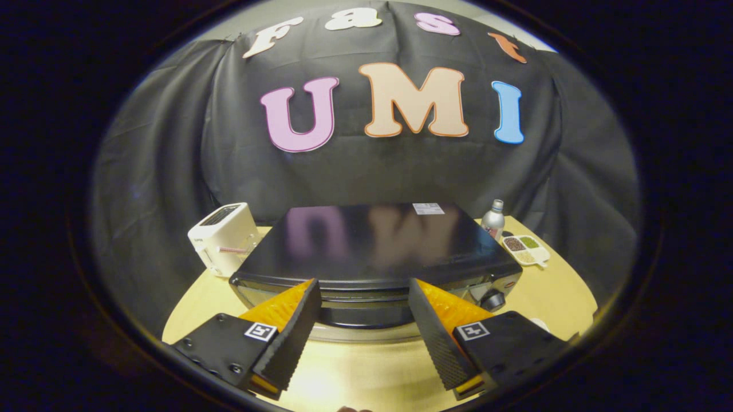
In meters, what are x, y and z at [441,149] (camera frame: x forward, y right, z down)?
(0.576, 0.241, -0.253)

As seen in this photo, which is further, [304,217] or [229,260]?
[229,260]

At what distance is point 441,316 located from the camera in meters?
0.084

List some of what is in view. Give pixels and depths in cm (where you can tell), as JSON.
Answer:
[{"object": "white toaster", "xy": [223, 237], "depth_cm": 33.8}, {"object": "table", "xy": [366, 372]}, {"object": "metal bottle", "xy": [493, 219], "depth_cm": 38.8}, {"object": "toaster oven", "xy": [375, 252], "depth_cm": 20.9}, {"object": "control knob", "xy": [492, 298], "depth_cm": 17.0}]

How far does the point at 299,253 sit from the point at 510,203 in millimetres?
855

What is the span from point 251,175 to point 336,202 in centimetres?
38.3

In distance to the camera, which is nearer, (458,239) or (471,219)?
(458,239)

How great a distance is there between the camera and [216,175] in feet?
2.037

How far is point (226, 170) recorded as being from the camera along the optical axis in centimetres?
61.3

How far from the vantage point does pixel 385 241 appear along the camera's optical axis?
0.741 feet

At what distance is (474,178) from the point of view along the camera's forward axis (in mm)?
627

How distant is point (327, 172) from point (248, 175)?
34.7cm

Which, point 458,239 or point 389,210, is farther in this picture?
point 389,210

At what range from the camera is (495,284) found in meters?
0.160

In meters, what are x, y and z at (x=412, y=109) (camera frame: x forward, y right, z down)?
(0.509, 0.134, -0.385)

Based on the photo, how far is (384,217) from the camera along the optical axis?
0.929 ft

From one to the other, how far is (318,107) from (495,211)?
638mm

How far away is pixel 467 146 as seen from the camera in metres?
0.565
